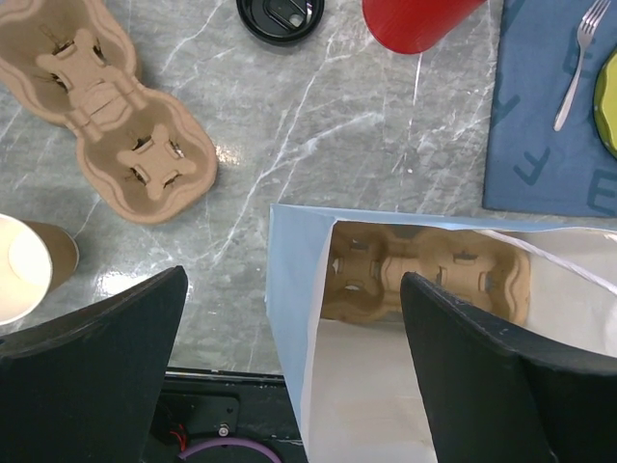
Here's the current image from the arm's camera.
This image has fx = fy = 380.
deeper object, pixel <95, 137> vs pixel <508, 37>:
pixel <508, 37>
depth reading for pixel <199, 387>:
0.41 m
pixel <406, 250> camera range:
0.37 m
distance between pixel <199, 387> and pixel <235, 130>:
0.28 m
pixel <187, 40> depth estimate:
0.39 m
